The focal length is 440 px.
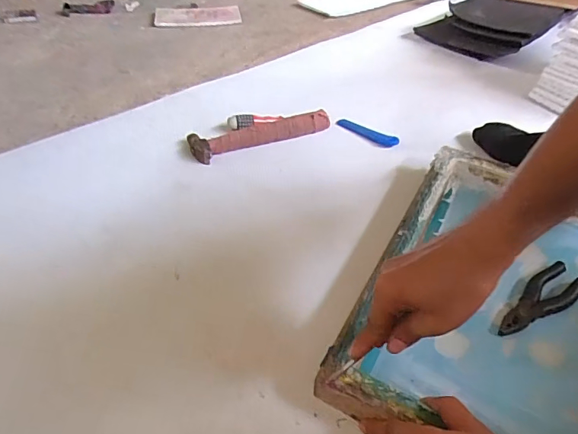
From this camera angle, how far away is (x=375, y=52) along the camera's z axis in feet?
3.549

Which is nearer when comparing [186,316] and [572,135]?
[572,135]

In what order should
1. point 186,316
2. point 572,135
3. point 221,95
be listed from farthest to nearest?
point 221,95 > point 186,316 > point 572,135

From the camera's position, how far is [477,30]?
42.36 inches

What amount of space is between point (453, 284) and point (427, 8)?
1.224 m

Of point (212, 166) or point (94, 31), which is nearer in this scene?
point (212, 166)

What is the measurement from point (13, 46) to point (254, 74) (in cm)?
65.8

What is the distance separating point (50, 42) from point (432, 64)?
3.229 feet

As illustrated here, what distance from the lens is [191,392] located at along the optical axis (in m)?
0.440

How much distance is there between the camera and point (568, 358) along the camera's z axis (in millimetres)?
473

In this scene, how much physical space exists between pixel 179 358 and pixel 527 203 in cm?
36.5

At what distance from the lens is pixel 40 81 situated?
1003 mm

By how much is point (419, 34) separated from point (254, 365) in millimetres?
986

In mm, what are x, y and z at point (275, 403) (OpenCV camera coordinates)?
(-14, 185, 437)

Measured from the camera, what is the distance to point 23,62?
1.071 meters

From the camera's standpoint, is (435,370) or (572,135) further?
(435,370)

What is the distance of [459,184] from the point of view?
674 mm

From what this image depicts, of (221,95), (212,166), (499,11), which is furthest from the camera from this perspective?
(499,11)

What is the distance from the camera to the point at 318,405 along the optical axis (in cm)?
43.8

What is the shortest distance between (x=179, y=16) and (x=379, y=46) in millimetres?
599

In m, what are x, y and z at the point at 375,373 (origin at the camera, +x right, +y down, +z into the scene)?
(0.091, 0.165, 0.461)

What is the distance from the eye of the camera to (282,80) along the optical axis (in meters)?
0.948

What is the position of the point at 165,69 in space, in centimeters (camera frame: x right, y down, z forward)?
(-29.5, -35.3, 105.5)
